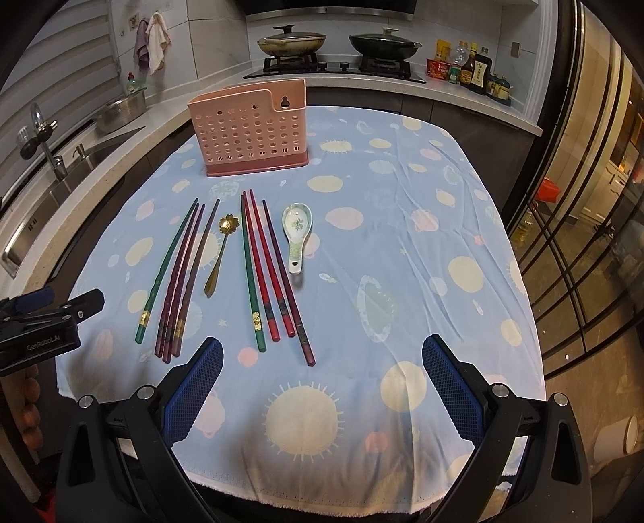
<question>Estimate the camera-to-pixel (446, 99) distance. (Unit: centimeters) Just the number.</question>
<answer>67.7</answer>
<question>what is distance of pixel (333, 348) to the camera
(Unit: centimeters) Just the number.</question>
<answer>21.9</answer>
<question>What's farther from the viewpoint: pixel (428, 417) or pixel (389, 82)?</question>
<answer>pixel (389, 82)</answer>
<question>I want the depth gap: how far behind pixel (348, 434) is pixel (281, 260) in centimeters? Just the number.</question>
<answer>10.5</answer>
